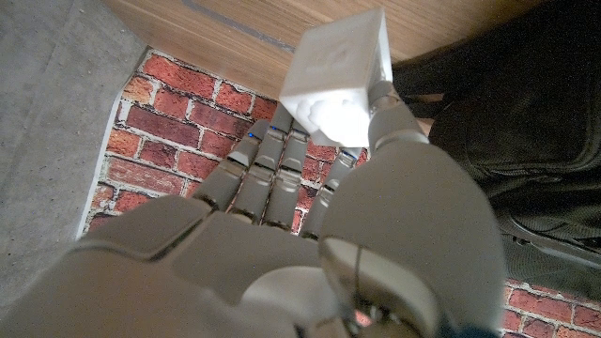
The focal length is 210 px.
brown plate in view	false
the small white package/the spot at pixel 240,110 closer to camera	the small white package
